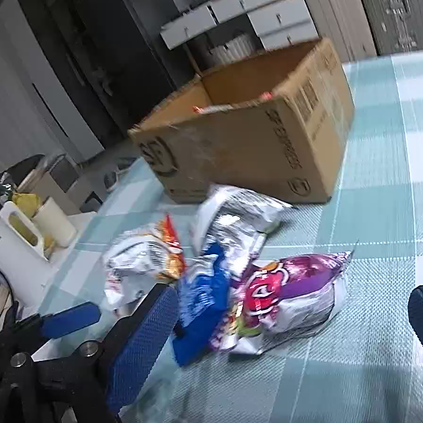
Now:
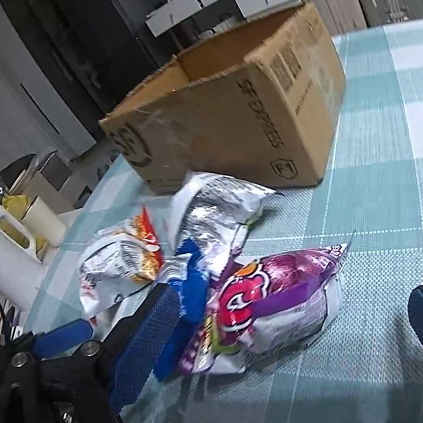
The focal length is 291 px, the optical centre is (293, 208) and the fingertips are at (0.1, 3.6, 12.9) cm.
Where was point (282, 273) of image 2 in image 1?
[299, 270]
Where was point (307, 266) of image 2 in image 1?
[319, 265]
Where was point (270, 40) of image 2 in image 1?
[294, 75]
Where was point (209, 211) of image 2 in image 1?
[233, 219]
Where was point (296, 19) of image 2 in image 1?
[315, 54]
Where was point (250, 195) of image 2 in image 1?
[270, 208]
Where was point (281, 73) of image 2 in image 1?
[302, 105]
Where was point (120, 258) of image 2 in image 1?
[147, 257]
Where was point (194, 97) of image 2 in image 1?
[225, 120]
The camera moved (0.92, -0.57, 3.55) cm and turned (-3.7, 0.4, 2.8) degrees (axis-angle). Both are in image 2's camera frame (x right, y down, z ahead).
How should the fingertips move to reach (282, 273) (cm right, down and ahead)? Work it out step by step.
Match in image 1: (299, 270)
Lens distortion: small
Without the rotation = (299, 270) rotated by (3.7, -0.4, -2.8) degrees = (299, 250)
Disparity in y = 250 - 273 = -23 px
Pixels from centre = 250 - 208 = 42 px
Depth = (focal length · move down - pixels from centre · move ahead) / disparity = (291 · (-0.57) - 42 · 3.55) / (-23) = (-165.87 - 149.1) / (-23) = -314.97 / (-23) = 13.7 cm
Right of the camera = (x - centre x) · depth / focal length = (282 - 293) · 13.7 / 291 = -0.5 cm
Down from the camera = (y - centre y) · depth / focal length = (273 - 208) · 13.7 / 291 = 3.1 cm
From the fingertips = (right, down, depth) - fingertips = (-0.5, 3.1, 13.7) - (0.1, 3.6, 12.9) = (-0.6, -0.5, 0.8) cm
Would closing now pinch that exact spot? maybe
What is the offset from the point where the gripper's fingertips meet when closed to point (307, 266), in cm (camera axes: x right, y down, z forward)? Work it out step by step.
Match in image 1: (319, 265)
Lens distortion: small
Without the rotation = (319, 265) rotated by (3.7, -0.4, -2.8) degrees = (319, 244)
Disparity in y = 244 - 266 = -22 px
Pixels from centre = 244 - 208 = 36 px
Depth = (focal length · move down - pixels from centre · move ahead) / disparity = (291 · (-0.57) - 36 · 3.55) / (-22) = (-165.87 - 127.8) / (-22) = -293.67 / (-22) = 13.3 cm
Right of the camera = (x - centre x) · depth / focal length = (307 - 293) · 13.3 / 291 = 0.6 cm
Down from the camera = (y - centre y) · depth / focal length = (266 - 208) · 13.3 / 291 = 2.7 cm
From the fingertips = (right, down, depth) - fingertips = (0.6, 2.7, 13.3) - (0.1, 3.6, 12.9) = (0.5, -0.9, 0.4) cm
Would closing now pinch that exact spot? maybe
